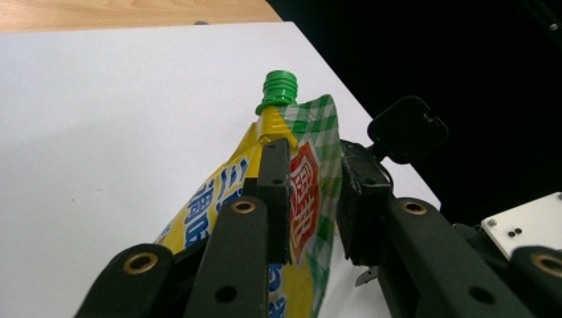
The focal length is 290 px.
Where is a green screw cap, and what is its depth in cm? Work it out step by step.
Pixel: (280, 84)
Opposite edges: (263, 90), (295, 100)
Span in pixels = √((295 − 263)² + (100 − 90)²) = 34 px
True span ≈ 1.5 cm
Distance = focal length × true span / span in pixels = 290 × 1.5 / 34 = 12.8 cm
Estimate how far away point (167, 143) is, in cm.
28.7
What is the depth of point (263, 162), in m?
0.088
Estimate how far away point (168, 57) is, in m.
0.347
